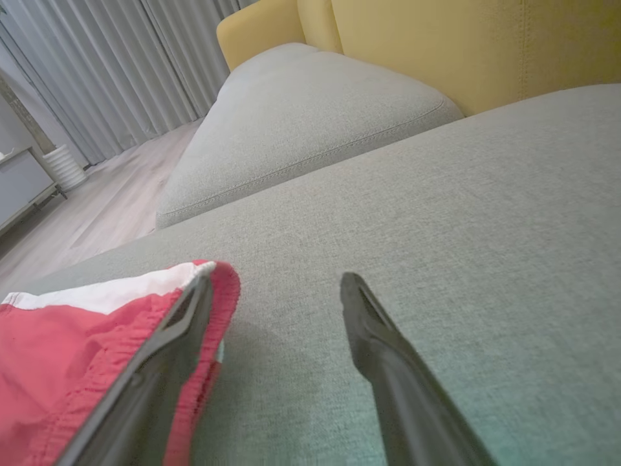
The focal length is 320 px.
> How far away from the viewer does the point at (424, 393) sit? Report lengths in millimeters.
~64 mm
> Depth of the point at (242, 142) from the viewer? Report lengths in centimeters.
~59.8 cm
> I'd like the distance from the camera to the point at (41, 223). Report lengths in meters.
~2.198 m
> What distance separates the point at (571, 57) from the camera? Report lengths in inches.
~16.6 in
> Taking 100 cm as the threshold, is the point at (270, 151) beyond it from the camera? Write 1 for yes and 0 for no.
0
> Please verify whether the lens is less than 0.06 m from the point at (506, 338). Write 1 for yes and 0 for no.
0
